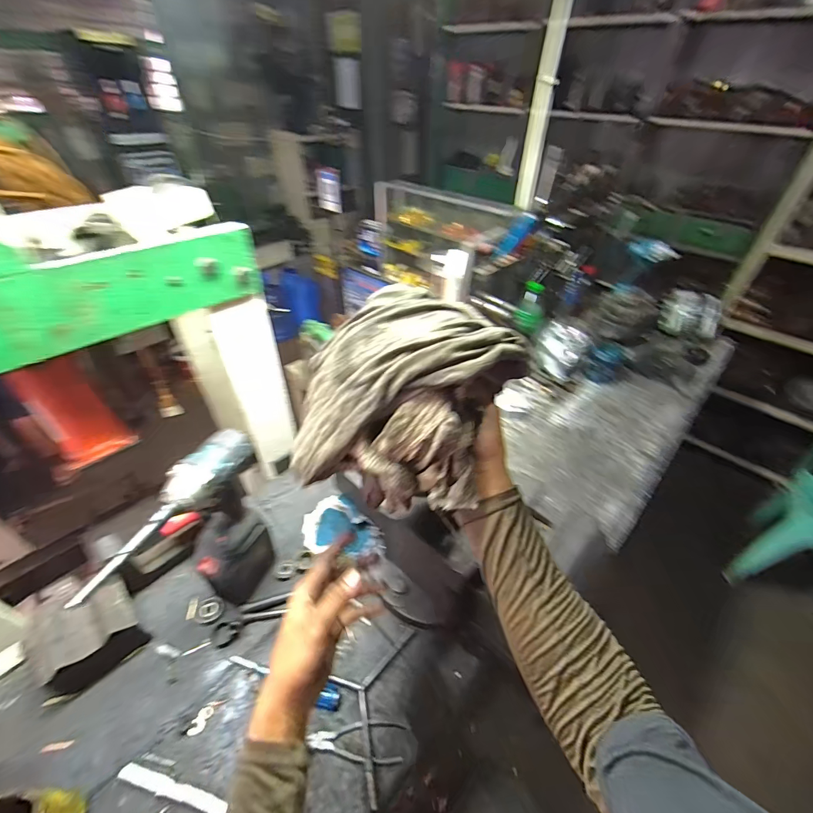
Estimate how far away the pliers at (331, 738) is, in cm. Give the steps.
Edge pixels: (308, 745), (402, 757)
Real size across the view ≈ 13.8 cm
Apparent size = √((402 - 308)² + (757 - 745)²) = 95 px
Focal length ≈ 370 px
Depth = focal length × real size / apparent size = 370 × 13.8 / 95 = 53.7 cm
